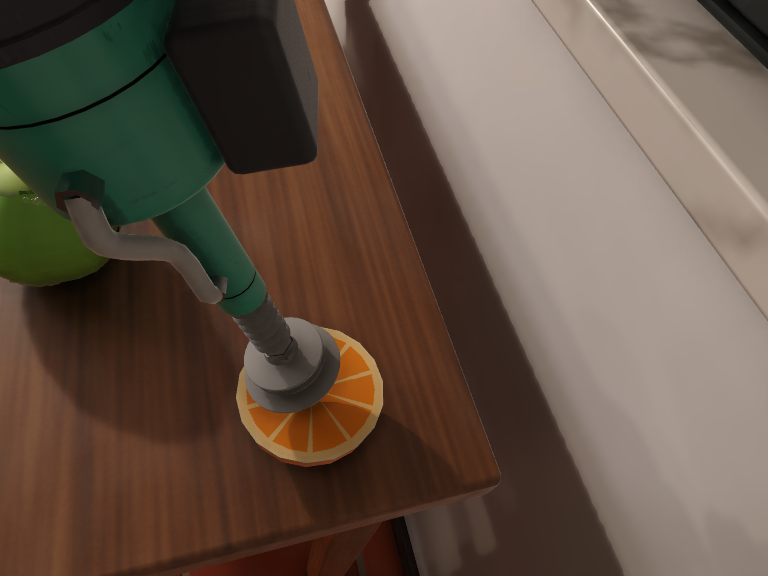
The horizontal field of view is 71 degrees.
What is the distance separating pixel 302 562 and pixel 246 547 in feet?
2.474

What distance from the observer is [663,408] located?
12.15 inches

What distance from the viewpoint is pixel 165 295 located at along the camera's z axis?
0.321 metres

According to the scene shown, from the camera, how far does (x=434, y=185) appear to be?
592 millimetres

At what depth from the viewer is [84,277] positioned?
32.0cm

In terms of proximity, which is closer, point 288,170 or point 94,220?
point 94,220

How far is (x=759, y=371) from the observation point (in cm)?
24.8

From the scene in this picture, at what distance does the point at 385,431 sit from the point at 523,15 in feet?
1.008

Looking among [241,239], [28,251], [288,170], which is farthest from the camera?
[288,170]

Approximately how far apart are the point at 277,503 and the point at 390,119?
21.73 inches

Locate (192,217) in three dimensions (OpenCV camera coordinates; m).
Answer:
(-0.053, -0.020, 0.150)

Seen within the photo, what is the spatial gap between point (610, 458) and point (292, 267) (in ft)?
0.810

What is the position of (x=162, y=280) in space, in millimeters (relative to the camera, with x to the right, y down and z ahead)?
(-134, -5, 327)

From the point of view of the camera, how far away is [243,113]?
112mm

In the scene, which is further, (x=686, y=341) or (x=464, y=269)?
(x=464, y=269)

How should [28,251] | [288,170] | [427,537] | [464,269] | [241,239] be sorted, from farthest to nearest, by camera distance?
[427,537] > [464,269] > [288,170] > [241,239] > [28,251]

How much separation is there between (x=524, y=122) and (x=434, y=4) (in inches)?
8.08

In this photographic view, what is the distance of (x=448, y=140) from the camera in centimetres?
54.1

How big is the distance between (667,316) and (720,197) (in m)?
0.087

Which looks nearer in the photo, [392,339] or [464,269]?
[392,339]

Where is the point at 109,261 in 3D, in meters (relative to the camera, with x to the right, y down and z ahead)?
(-0.168, -0.016, 0.329)

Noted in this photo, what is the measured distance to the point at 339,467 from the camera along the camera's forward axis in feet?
0.918

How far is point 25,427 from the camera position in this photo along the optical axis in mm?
268
